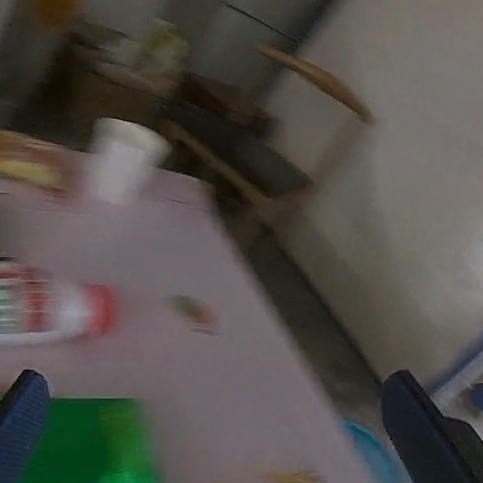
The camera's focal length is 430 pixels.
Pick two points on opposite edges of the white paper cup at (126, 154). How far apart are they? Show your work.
Real size ≈ 10.3 cm
Opposite edges: (112, 203), (135, 124)
Size in the image = √((135 − 112)² + (203 − 124)²) = 82 px
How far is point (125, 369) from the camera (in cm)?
33.8
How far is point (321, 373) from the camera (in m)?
1.251
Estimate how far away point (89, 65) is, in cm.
152.9
